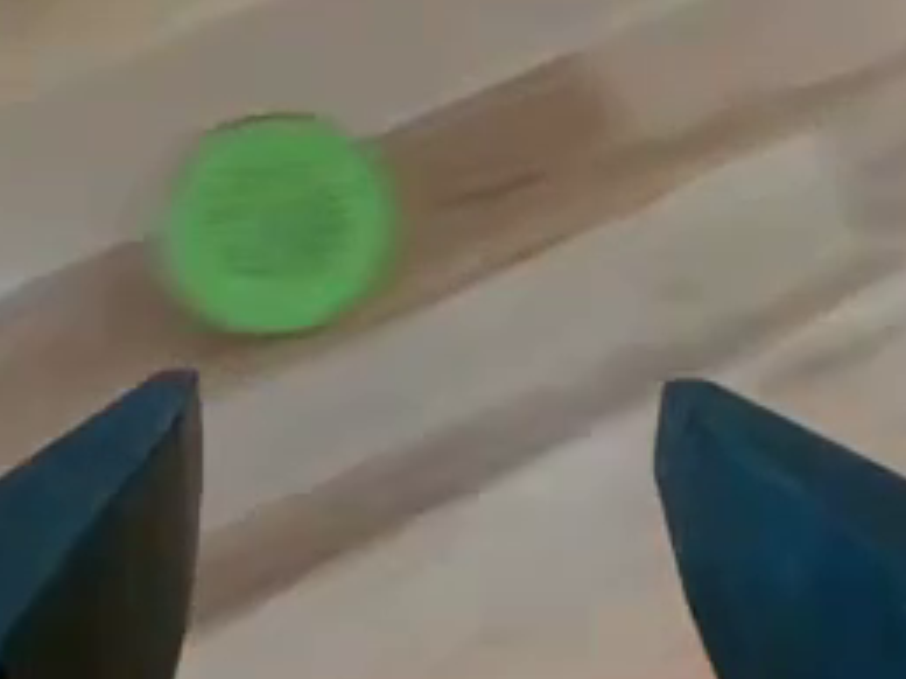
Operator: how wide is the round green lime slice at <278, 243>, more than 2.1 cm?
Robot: yes
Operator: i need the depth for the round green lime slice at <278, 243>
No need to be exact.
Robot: 9 in
